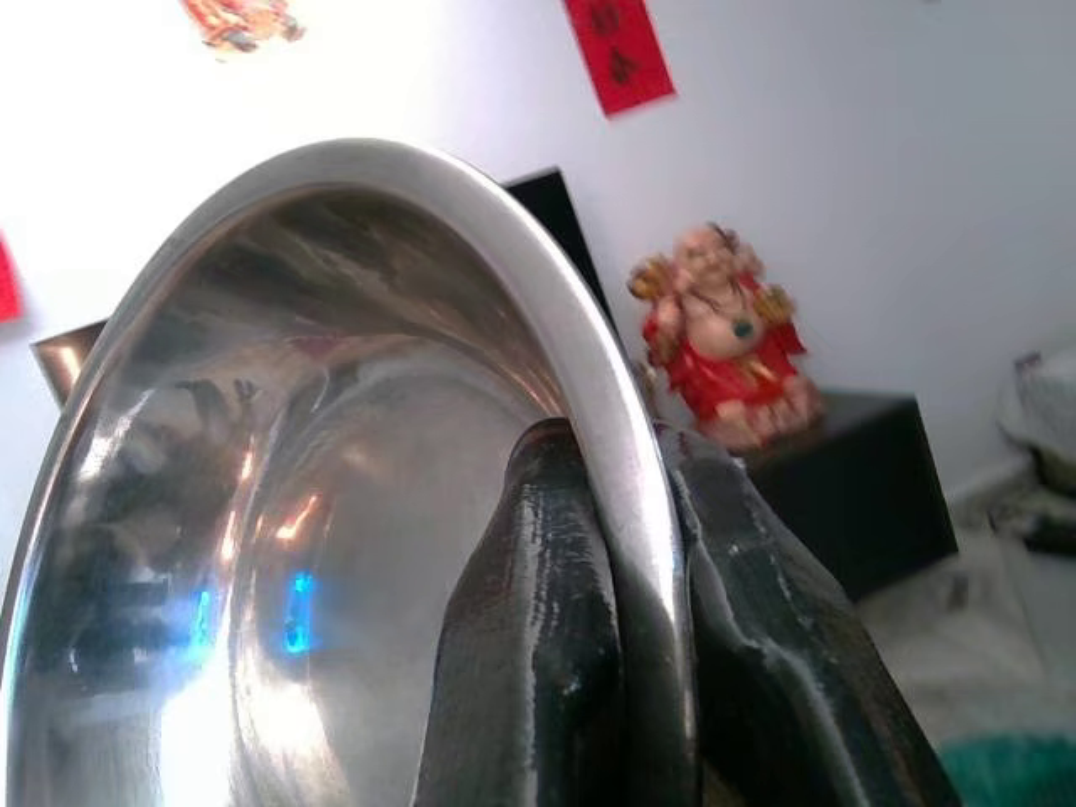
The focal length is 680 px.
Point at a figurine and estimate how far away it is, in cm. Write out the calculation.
Pixel: (241, 29)
Edge pixels: (199, 26), (300, 26)
Apparent size = 300 − 199 = 101 px
True size ≈ 18.4 cm
Depth = focal length × true size / apparent size = 680 × 18.4 / 101 = 123.9 cm
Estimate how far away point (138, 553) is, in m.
0.163
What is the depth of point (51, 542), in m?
0.155
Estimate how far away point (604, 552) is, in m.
0.064
